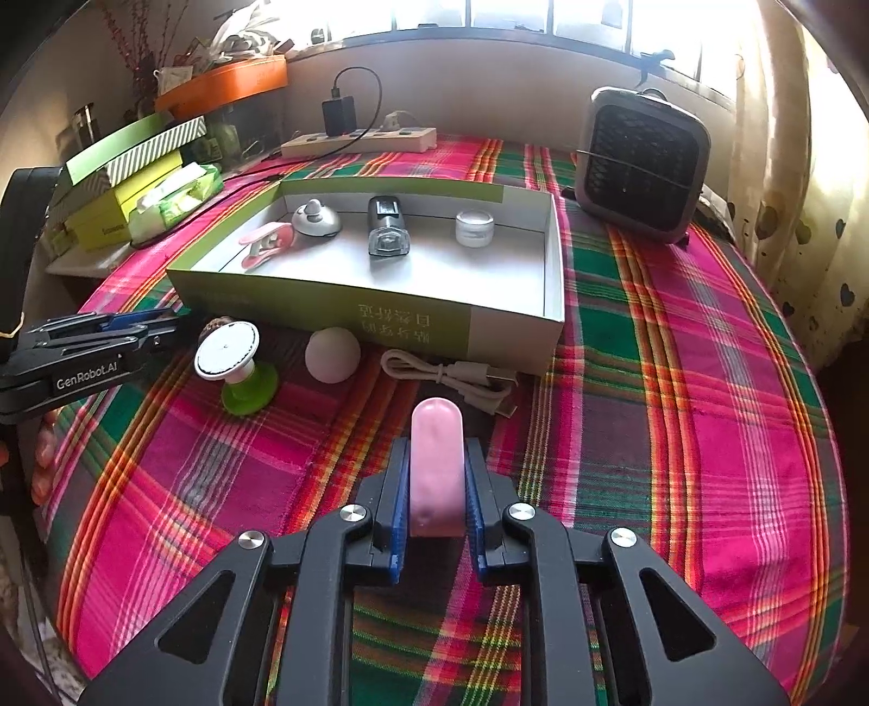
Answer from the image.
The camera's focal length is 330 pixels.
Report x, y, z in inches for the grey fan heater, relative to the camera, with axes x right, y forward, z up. [6.9, 7.8, 6.6]
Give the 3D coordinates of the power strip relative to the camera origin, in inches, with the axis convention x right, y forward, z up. [-4.1, 16.3, 12.8]
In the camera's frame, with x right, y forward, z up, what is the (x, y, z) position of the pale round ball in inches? [-1.7, 5.6, 0.2]
